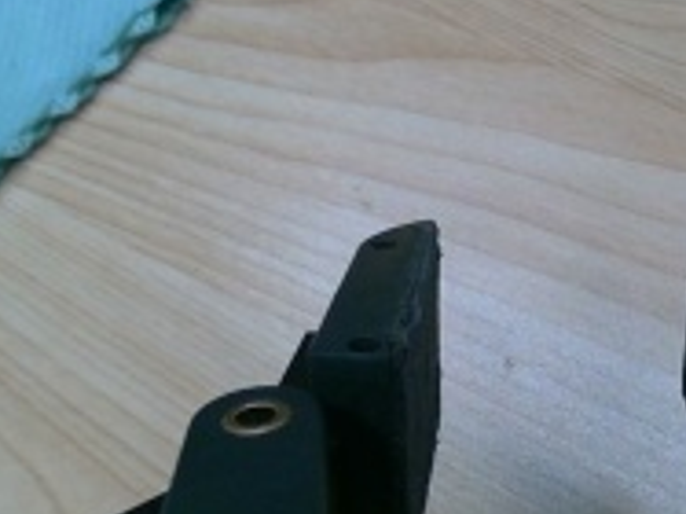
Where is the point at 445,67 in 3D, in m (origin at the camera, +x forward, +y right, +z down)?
(0.185, 0.024, -0.044)

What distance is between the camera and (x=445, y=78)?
18.2cm

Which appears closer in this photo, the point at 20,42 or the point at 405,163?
the point at 405,163

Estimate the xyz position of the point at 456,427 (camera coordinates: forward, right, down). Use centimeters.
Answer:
(13.5, 2.0, 2.9)

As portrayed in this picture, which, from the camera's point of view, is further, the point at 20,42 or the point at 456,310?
the point at 20,42

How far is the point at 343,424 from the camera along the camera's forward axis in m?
0.07

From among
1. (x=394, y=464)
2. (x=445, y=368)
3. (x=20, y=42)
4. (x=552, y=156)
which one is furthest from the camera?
(x=20, y=42)

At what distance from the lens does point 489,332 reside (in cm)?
14.4

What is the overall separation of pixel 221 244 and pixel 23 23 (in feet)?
0.29

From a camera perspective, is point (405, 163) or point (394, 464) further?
point (405, 163)

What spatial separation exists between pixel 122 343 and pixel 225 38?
8.3 centimetres

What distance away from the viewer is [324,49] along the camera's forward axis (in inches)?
7.64

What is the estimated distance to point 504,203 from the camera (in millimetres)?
159

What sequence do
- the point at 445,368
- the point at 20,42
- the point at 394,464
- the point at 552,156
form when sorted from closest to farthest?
the point at 394,464 < the point at 445,368 < the point at 552,156 < the point at 20,42

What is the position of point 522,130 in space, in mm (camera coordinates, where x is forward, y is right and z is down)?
(170, 39, -28)

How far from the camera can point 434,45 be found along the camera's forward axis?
18.9cm

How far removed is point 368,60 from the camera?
0.622 feet

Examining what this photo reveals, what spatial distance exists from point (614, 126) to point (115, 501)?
12.0 cm

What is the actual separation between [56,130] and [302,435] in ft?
0.47

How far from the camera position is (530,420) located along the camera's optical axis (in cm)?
13.3

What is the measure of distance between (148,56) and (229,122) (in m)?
0.03

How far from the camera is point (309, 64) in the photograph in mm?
192
